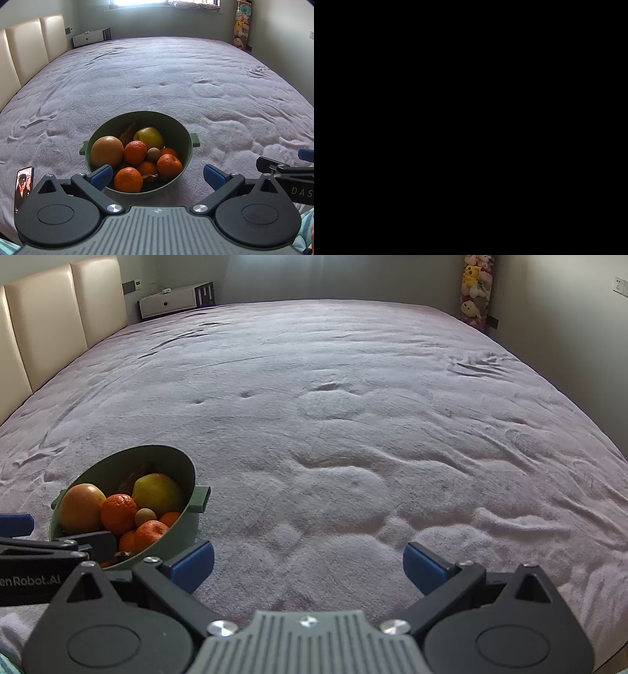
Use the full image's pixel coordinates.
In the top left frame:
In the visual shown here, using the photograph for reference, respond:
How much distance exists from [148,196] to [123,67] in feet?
2.19

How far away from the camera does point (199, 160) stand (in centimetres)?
31.5

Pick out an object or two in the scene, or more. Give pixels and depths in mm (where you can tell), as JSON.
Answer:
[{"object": "fruit bowl", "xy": [137, 119], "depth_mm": 335}, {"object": "phone", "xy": [24, 186]}]

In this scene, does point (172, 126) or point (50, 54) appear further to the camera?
point (50, 54)

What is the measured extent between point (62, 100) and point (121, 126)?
1.267 ft

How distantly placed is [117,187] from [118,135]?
0.459ft

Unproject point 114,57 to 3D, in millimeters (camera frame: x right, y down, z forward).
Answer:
(-286, -484, 851)

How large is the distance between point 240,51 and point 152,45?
85.0 centimetres

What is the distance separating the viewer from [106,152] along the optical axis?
24.0cm

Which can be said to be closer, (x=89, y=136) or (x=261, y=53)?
(x=89, y=136)

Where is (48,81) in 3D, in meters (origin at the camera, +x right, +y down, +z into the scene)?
(-0.691, -0.314, 0.695)

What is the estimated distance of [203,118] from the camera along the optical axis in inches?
16.27

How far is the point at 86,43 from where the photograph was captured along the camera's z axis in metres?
1.55

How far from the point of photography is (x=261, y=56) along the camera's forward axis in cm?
161.7

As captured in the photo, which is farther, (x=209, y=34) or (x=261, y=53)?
(x=209, y=34)

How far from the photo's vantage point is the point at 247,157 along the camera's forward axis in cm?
31.1

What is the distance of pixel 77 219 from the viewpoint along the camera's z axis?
0.157ft

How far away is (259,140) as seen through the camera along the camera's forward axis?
344 millimetres
